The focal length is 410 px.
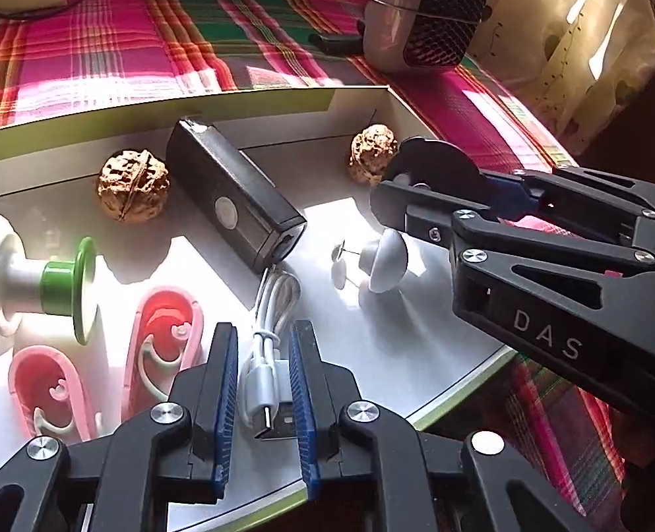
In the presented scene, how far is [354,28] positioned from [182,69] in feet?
0.673

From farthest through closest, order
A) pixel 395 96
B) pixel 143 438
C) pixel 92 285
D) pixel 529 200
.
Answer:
1. pixel 395 96
2. pixel 529 200
3. pixel 92 285
4. pixel 143 438

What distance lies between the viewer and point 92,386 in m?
0.108

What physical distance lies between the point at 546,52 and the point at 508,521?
0.753 meters

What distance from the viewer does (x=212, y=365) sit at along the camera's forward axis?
95 mm

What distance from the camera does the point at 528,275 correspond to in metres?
0.098

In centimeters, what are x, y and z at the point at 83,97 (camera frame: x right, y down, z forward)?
(-12.6, -8.8, 17.1)

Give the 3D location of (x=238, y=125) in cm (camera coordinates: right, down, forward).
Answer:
(-3.9, -6.3, 17.2)

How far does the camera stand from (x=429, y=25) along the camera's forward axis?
0.258 metres

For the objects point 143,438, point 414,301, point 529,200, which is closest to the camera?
point 143,438

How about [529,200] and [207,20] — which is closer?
[529,200]

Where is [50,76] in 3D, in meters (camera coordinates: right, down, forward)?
(-0.155, -0.108, 0.173)

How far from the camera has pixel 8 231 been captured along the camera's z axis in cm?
10.4

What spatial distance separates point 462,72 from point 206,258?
1.171ft

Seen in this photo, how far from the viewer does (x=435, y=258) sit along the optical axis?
0.194 meters

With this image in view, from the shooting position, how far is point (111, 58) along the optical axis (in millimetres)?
201

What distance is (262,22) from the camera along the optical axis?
0.952 ft

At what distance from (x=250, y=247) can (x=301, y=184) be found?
2.16 inches

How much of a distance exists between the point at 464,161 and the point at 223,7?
0.859ft

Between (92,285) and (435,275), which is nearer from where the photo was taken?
(92,285)

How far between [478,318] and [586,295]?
0.102 ft

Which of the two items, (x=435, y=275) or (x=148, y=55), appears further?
(x=148, y=55)

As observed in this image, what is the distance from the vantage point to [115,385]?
0.367 ft
